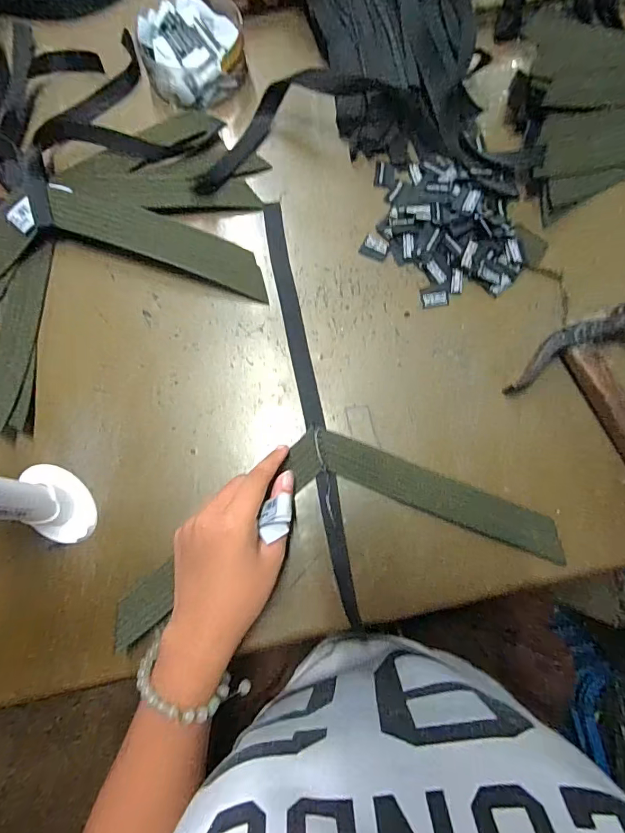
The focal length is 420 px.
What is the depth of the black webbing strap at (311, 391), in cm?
35.4
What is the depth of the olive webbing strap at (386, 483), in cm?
33.8
